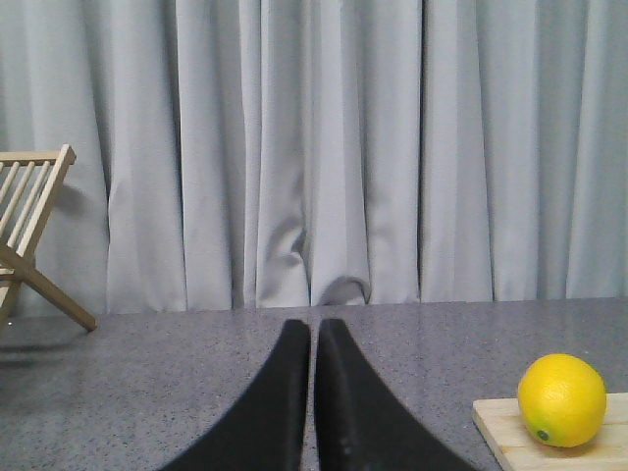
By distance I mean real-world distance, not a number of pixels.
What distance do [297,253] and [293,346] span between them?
0.716 metres

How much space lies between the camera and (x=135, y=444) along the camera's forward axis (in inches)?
18.27

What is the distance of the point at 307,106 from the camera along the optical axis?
774 millimetres

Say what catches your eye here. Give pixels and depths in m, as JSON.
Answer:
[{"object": "wooden rack", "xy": [30, 236], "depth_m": 0.600}, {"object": "lemon", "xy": [561, 400], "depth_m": 0.392}]

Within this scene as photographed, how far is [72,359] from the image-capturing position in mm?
646

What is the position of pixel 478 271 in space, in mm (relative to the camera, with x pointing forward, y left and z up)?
(799, -269, -92)

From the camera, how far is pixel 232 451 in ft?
0.211

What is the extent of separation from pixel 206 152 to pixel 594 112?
59.8cm

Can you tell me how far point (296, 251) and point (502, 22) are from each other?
1.586 feet

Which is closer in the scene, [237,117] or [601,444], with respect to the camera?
[601,444]

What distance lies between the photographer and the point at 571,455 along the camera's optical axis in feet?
1.305

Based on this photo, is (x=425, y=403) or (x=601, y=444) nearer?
(x=601, y=444)

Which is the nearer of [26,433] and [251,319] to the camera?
[26,433]

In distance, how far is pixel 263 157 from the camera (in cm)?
74.0

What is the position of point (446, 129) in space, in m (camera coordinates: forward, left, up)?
(0.745, -0.203, 0.133)

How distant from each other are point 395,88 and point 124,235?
484 millimetres

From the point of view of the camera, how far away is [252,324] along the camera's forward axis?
741 millimetres

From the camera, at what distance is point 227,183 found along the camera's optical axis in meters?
0.780
